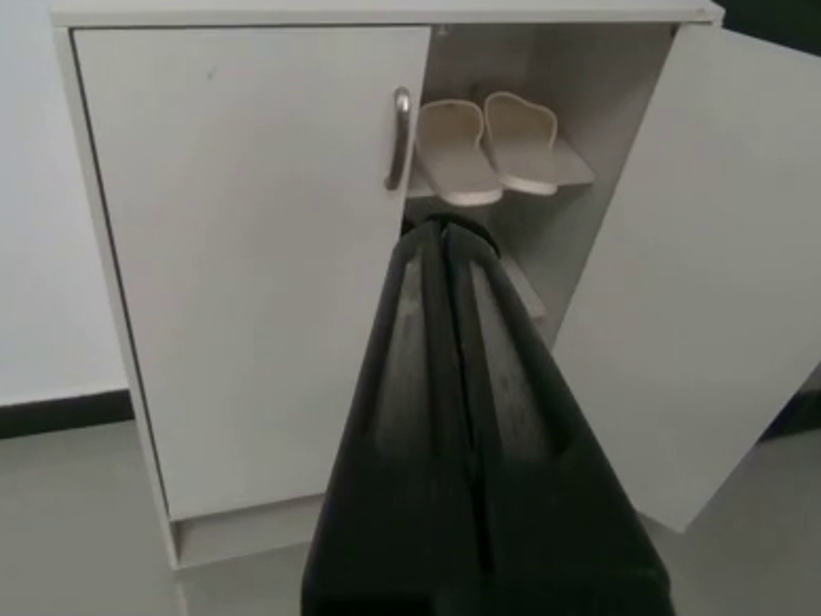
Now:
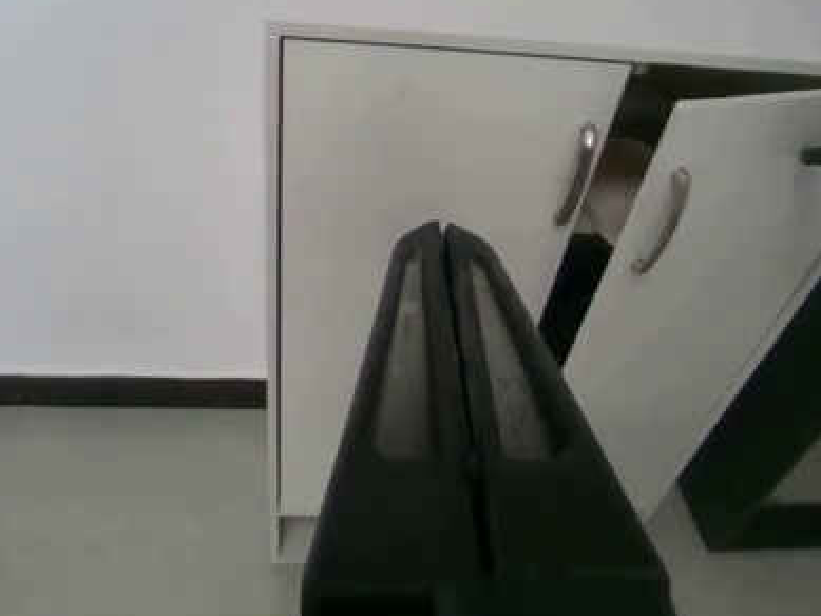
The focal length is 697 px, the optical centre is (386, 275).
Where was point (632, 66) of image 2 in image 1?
[432, 28]
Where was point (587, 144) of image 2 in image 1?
[403, 108]
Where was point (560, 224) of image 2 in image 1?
[391, 189]
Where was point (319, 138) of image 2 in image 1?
[131, 129]
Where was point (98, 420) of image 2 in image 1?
out of view
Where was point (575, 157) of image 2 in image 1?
[393, 121]
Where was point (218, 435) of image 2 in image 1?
[100, 453]
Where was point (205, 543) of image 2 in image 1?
[100, 565]
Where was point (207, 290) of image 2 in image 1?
[63, 304]
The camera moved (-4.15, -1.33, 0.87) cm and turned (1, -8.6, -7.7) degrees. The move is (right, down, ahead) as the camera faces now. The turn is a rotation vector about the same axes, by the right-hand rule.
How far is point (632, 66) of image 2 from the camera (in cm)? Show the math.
Match in image 1: (432, 28)
Lens distortion: small
Without the rotation = (432, 28) rotated by (-1, 8.6, 7.7) degrees = (571, 51)
Shift in x = 571 - 632 = -61 px
Pixels from centre = 571 - 386 = 185 px
Depth = (focal length × move right - pixels from centre × move ahead) / shift = (697 × (-4.15) - 185 × 0.87) / (-61) = (-2892.55 - 160.95) / (-61) = -3053.5 / (-61) = 50.1 cm
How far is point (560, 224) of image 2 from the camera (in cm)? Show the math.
Match in image 1: (391, 189)
Lens distortion: small
Without the rotation = (391, 189) rotated by (-1, 8.6, 7.7) degrees = (507, 209)
Shift in x = 507 - 560 = -53 px
Pixels from centre = 507 - 386 = 121 px
Depth = (focal length × move right - pixels from centre × move ahead) / shift = (697 × (-4.15) - 121 × 0.87) / (-53) = (-2892.55 - 105.27) / (-53) = -2997.82 / (-53) = 56.6 cm
